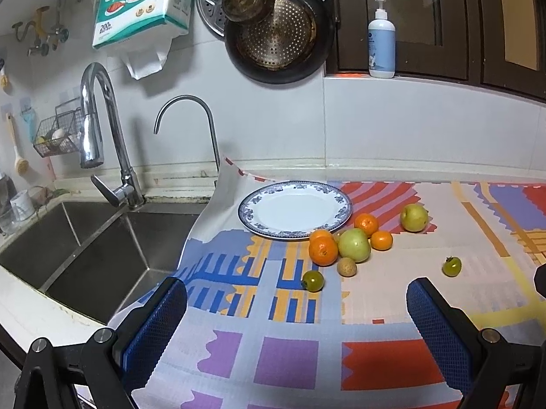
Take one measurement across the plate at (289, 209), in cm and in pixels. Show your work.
True size ≈ 21.6 cm
Edges: (238, 214), (351, 205)
Size in the image = √((351 − 238)² + (214 − 205)²) = 113 px
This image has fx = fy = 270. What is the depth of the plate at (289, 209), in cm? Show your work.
Distance = focal length × true size / size in the image = 270 × 21.6 / 113 = 51.6 cm
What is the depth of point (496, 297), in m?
0.28
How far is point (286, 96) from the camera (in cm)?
54.6
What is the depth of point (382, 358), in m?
0.24
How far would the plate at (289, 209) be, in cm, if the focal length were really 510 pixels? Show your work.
Distance = focal length × true size / size in the image = 510 × 21.6 / 113 = 97.5 cm
